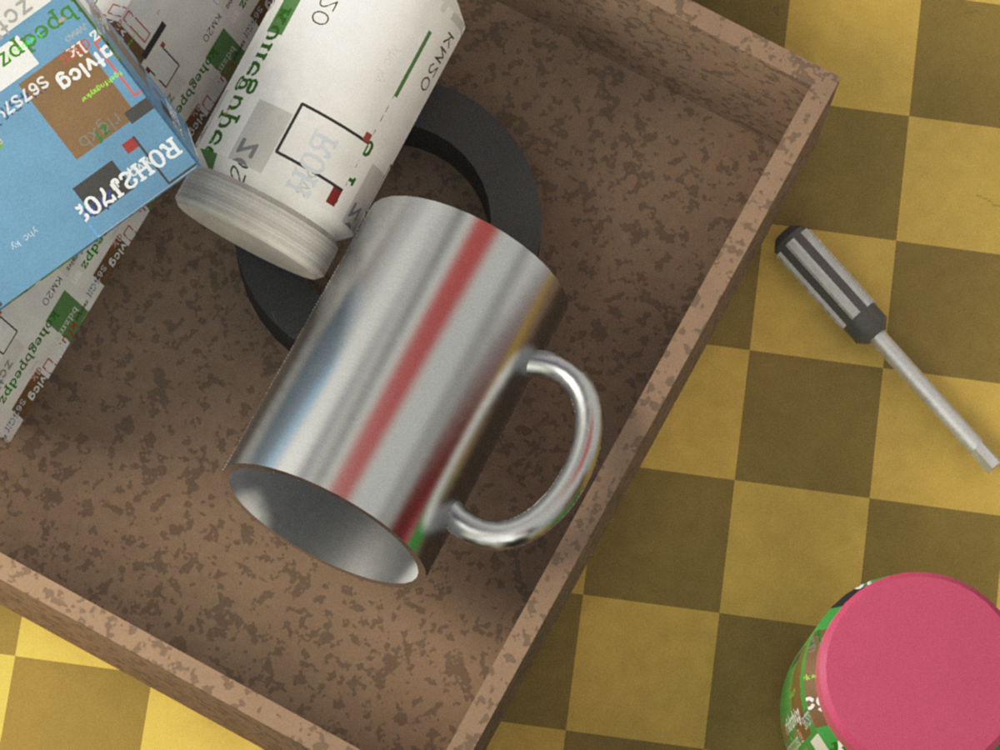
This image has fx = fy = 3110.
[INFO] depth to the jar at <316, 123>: 1080 millimeters
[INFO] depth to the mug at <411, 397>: 1038 millimeters
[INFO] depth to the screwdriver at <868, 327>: 1149 millimeters
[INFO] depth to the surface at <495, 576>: 1133 millimeters
